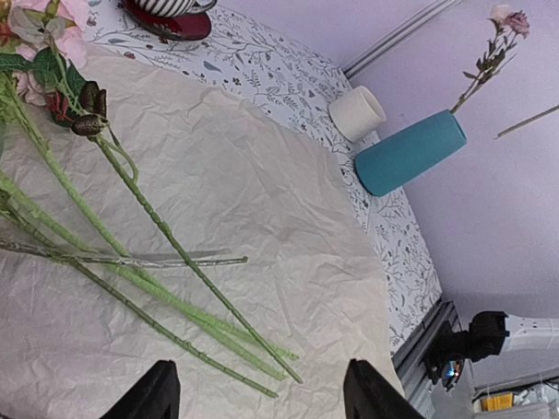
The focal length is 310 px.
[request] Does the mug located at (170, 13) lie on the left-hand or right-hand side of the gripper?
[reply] Left
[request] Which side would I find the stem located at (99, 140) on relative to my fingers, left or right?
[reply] Left
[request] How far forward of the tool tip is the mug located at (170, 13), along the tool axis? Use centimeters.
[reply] 37.9 cm
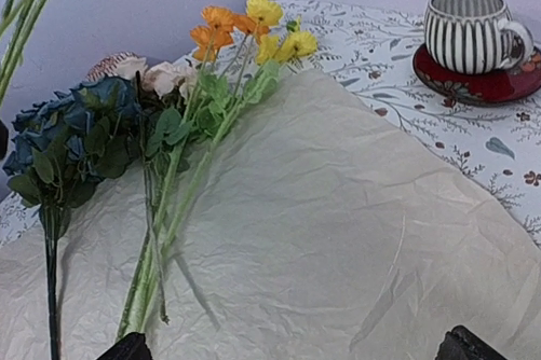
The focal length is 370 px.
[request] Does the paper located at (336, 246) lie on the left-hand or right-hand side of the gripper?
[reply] Right
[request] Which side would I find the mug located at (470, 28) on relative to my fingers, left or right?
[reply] Right
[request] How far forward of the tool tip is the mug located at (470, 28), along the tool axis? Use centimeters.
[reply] 27.7 cm
